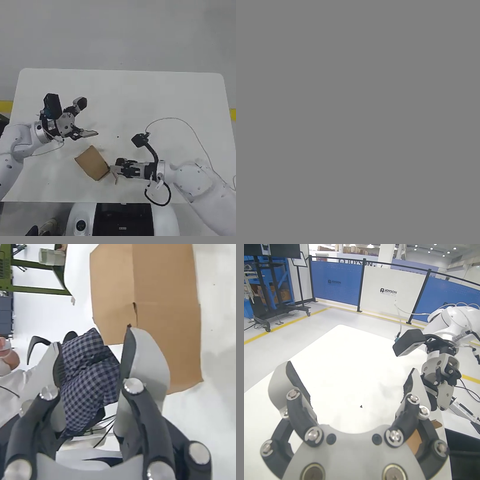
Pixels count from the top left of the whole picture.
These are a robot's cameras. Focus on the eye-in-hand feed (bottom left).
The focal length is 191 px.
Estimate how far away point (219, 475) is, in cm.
18.5
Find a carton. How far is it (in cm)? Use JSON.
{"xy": [147, 277], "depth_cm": 16.5}
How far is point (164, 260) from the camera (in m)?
0.174
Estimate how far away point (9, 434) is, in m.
0.077
